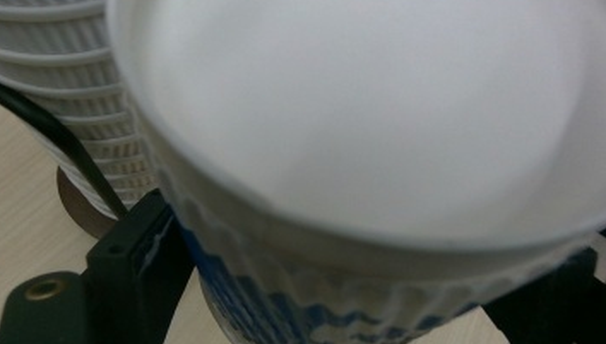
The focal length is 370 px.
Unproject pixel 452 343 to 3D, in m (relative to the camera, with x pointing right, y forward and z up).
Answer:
(0.096, 0.239, -0.110)

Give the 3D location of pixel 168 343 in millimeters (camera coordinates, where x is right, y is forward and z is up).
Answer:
(-76, 204, -97)

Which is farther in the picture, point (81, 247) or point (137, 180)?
point (81, 247)

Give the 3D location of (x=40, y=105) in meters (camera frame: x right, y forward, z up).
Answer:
(-0.090, 0.123, 0.023)

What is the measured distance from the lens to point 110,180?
163 millimetres

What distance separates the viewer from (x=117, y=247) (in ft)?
0.224

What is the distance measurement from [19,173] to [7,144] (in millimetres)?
24

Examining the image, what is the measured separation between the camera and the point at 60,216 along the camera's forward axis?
0.723 feet

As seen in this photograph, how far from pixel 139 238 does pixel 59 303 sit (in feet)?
0.056

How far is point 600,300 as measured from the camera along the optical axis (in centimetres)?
6.9

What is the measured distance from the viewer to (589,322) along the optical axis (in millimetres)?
70

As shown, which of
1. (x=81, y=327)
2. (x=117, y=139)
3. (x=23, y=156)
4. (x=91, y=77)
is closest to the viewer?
(x=81, y=327)

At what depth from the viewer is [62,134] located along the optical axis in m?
0.129

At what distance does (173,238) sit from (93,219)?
0.544 feet

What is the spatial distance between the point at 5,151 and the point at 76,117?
0.504ft

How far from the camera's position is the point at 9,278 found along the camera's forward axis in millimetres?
199

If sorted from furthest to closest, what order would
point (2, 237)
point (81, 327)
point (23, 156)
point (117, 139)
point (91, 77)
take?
point (23, 156)
point (2, 237)
point (117, 139)
point (91, 77)
point (81, 327)

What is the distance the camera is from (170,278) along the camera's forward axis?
0.257 ft

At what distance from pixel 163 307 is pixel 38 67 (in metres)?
0.084

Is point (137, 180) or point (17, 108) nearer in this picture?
point (17, 108)

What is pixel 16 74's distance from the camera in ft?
0.363

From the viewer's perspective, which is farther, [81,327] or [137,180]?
[137,180]

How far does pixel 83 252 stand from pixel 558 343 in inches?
9.06
